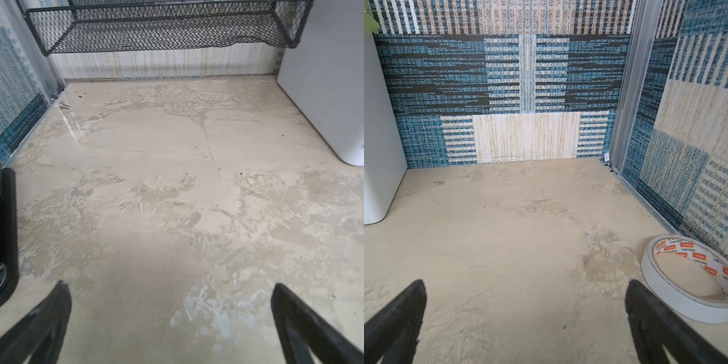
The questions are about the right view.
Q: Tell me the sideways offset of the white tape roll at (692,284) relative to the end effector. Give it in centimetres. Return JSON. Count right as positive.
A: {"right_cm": 19.1}
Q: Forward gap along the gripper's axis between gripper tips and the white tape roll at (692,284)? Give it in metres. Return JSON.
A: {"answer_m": 0.094}
